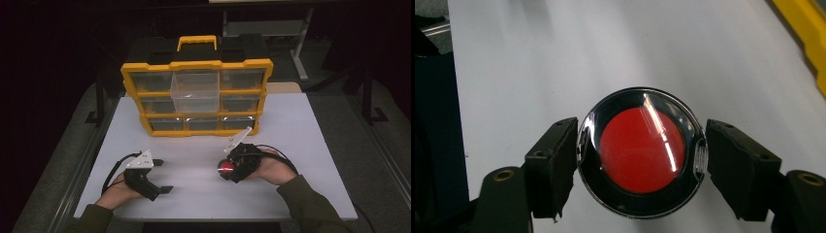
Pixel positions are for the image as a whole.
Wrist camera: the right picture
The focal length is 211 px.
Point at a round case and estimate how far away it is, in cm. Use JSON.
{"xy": [643, 152], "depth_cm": 8.3}
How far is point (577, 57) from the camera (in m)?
0.184
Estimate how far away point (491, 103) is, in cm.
17.3
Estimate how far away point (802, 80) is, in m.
0.169
